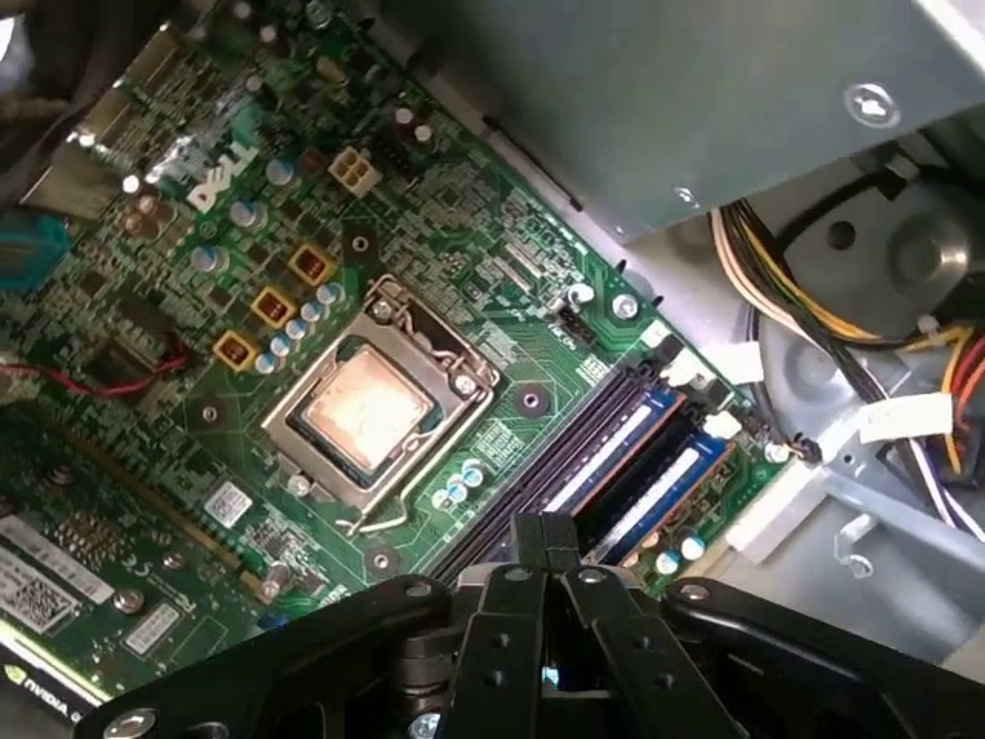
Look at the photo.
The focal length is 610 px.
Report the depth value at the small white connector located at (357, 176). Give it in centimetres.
18.2 cm.
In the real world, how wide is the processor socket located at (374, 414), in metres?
0.070 m.
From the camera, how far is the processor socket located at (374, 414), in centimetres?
19.6 cm.
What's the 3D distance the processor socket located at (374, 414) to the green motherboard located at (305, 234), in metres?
0.062 m.
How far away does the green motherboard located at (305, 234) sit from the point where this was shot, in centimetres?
19.4 cm.
